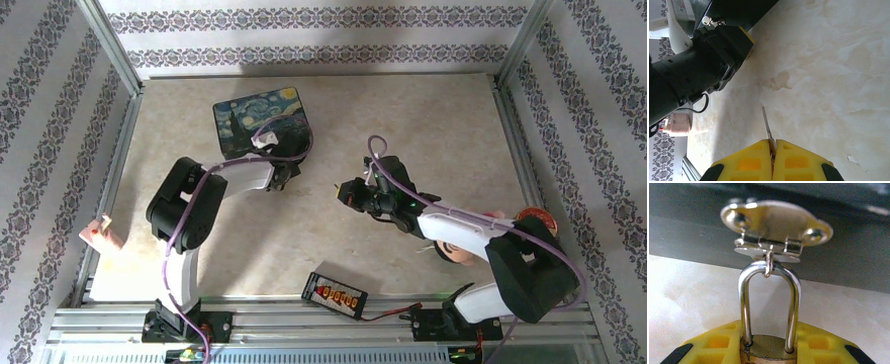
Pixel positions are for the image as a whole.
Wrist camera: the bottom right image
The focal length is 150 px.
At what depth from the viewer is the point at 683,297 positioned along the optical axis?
0.099 metres

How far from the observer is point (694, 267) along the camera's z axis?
103 mm

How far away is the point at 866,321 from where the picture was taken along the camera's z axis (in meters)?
0.113

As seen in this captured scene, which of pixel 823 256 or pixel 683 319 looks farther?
pixel 683 319

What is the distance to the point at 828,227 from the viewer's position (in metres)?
0.040

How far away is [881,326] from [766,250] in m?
0.119

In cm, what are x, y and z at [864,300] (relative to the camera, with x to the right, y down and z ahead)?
(7.7, 2.0, 11.5)

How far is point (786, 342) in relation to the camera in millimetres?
73

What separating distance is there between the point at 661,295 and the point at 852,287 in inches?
5.44

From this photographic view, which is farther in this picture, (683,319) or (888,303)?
(888,303)

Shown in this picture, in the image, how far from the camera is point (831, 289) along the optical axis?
0.370ft

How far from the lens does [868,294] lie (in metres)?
0.116

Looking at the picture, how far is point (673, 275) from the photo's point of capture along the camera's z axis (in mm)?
100

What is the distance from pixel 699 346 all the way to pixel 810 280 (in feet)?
0.268

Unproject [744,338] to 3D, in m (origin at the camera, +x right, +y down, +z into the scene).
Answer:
(-0.012, 0.032, 0.075)

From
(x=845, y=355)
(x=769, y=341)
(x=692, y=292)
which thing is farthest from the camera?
(x=692, y=292)

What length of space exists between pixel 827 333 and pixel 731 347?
0.154ft

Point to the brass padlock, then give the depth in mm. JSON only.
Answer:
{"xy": [766, 352], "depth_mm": 72}
